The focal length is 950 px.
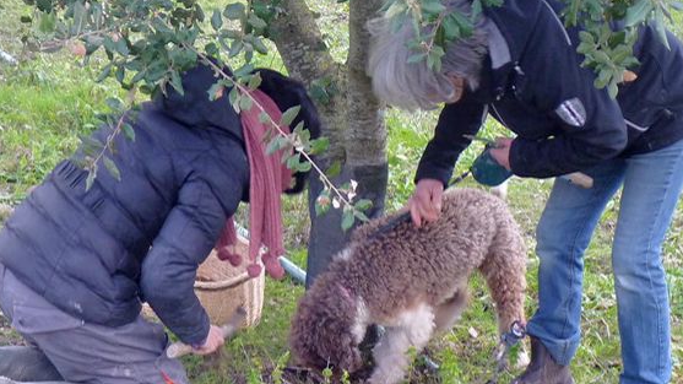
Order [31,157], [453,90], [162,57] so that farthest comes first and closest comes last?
[31,157]
[453,90]
[162,57]

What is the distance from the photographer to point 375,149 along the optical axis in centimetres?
432

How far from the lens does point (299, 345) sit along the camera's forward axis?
13.8 feet

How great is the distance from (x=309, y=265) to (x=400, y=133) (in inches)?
99.5

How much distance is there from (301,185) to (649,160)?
53.6 inches

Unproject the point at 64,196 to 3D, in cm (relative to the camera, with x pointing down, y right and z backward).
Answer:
(2, -106, -366)

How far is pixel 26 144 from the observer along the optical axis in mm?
6820

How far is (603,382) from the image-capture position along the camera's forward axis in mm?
4318

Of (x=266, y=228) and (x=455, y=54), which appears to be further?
(x=266, y=228)

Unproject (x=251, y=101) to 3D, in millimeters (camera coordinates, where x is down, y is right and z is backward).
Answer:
(-252, -249, -2665)

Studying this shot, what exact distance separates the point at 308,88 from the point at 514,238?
4.10 feet

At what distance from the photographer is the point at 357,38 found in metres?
4.12

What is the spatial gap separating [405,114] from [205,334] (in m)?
3.80

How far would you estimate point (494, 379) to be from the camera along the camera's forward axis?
4.18m

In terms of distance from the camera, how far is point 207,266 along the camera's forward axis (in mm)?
4757

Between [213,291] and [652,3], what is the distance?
2893 mm

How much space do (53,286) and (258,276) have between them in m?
0.92

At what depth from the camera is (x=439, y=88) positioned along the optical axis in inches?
126

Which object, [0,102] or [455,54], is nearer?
[455,54]

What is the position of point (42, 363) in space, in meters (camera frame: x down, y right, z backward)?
(0.74, -1.28, -4.07)

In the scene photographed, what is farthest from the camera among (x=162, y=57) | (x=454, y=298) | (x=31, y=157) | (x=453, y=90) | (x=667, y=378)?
(x=31, y=157)

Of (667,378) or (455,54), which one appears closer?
(455,54)

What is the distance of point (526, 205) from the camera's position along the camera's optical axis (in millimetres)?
6231
